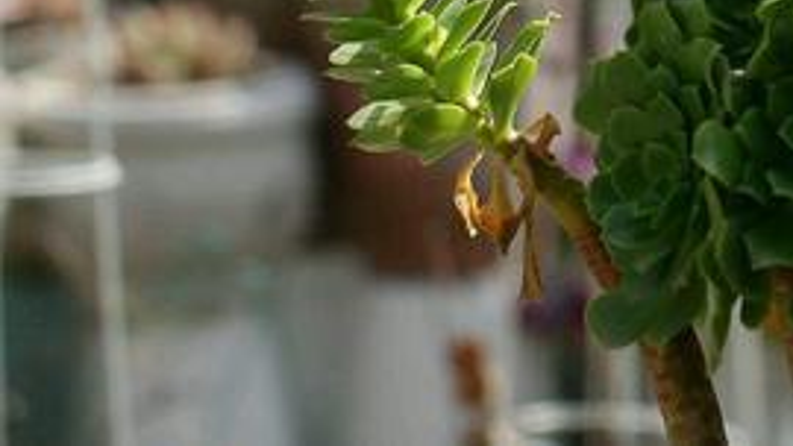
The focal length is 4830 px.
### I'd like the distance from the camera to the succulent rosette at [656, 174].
123.9 centimeters

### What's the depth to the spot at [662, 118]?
123.6 centimeters

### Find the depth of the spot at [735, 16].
124.0 centimeters

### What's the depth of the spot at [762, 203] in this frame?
122.1 centimeters

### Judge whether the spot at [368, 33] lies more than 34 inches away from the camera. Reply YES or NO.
YES

